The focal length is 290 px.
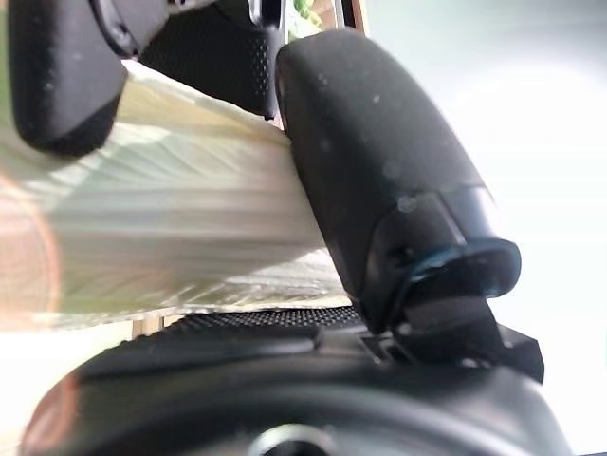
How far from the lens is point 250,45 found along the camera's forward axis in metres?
0.151

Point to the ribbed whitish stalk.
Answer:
[160,238]
